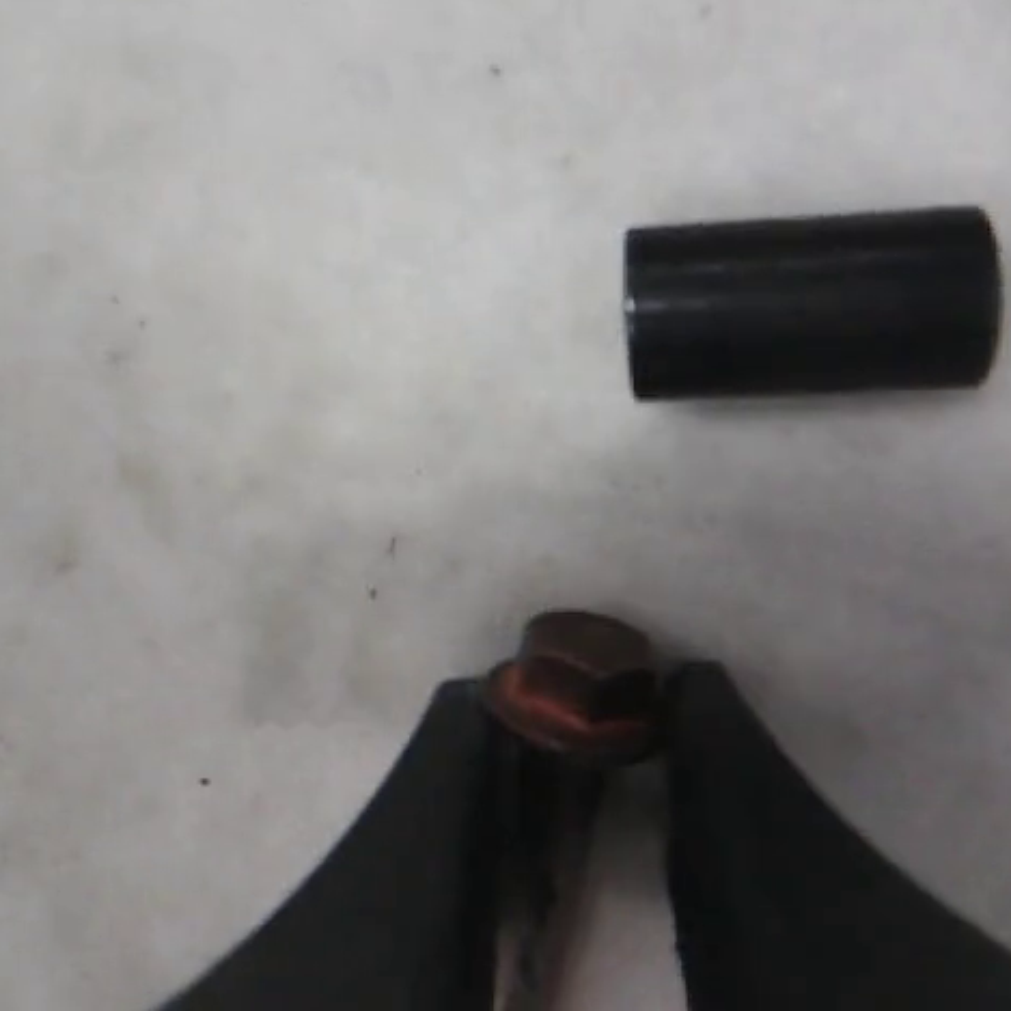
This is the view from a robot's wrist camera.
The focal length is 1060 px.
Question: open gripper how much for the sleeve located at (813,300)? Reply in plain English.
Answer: In reality, the sleeve located at (813,300) is 1.7 cm wide.

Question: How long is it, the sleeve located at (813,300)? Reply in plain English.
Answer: The overall length of the sleeve located at (813,300) works out to 3.5 cm.

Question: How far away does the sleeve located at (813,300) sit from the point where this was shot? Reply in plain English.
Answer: The image puts the sleeve located at (813,300) at a depth of 10.0 cm.

